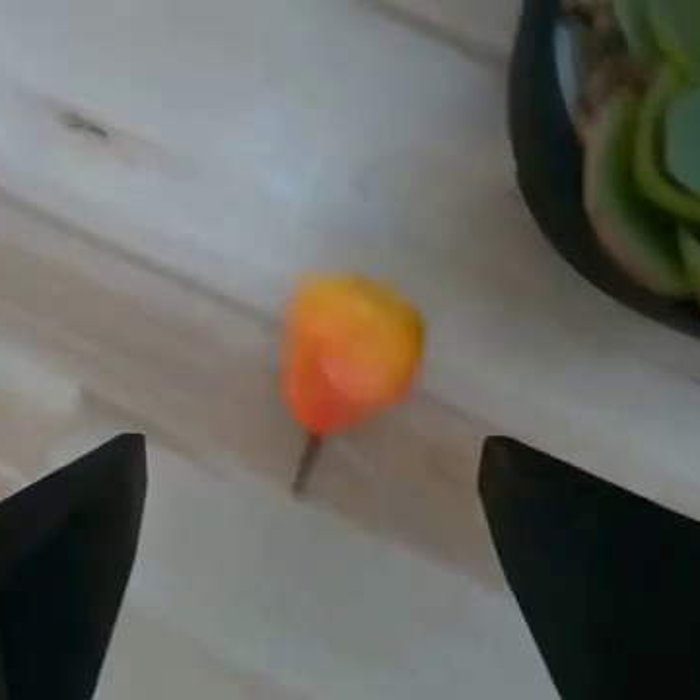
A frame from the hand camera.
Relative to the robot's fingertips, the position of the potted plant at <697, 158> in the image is higher.
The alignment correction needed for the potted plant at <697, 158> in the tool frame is 48 millimetres right and 51 millimetres up.
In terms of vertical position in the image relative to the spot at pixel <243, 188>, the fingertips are further down.
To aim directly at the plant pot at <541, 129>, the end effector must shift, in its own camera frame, up.
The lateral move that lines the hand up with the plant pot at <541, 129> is 35 millimetres right.
